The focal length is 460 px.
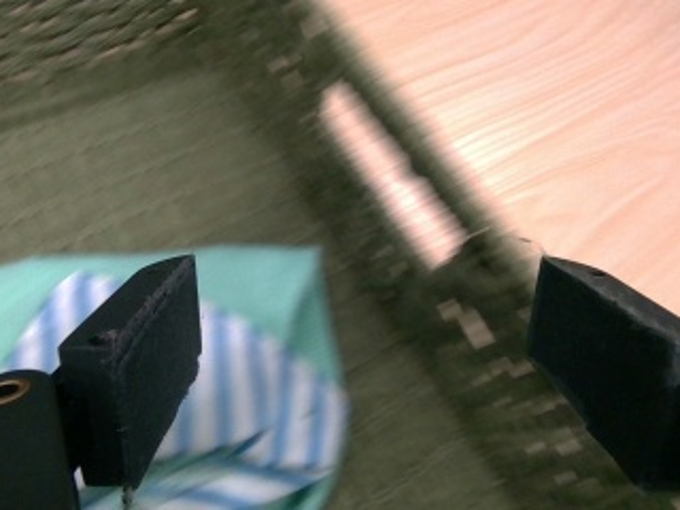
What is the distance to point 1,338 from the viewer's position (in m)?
0.190

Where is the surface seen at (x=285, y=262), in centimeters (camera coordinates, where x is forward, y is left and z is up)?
(21.8, 2.6, -0.4)

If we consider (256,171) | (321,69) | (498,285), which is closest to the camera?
(498,285)

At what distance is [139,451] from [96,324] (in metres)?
0.021

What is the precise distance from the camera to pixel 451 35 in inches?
13.00

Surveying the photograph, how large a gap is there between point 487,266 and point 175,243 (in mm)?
162

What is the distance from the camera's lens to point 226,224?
24.4cm

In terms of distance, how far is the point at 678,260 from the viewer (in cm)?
27.7

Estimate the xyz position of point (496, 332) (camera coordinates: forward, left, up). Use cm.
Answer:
(15.4, -5.2, -2.6)

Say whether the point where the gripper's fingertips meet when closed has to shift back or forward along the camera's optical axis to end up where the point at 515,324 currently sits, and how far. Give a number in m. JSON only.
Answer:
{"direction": "forward", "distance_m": 0.028}

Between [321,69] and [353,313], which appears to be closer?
[321,69]

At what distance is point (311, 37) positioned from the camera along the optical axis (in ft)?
0.541

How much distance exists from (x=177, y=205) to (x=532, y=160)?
0.708 feet

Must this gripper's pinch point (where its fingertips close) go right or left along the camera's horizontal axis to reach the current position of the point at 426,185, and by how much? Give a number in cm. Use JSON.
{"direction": "right", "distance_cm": 2.1}

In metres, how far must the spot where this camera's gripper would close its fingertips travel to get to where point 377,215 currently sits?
0.082

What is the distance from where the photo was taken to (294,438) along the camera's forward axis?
0.612ft

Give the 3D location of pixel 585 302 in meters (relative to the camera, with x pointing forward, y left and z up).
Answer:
(0.082, -0.043, -0.008)

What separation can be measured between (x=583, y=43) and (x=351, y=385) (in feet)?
1.013

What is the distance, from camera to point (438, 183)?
0.140 m

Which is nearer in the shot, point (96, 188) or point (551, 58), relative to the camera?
point (96, 188)

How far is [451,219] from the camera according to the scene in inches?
5.64

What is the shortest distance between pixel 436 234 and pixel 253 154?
0.114m

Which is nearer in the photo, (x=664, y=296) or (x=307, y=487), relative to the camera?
(x=307, y=487)

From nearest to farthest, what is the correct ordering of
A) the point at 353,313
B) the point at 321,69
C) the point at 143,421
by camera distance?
the point at 143,421, the point at 321,69, the point at 353,313

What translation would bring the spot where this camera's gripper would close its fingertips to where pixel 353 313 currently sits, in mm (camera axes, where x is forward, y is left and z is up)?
(120, -1, -22)

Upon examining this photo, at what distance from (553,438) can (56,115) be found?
293mm

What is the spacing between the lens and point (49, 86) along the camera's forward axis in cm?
26.5
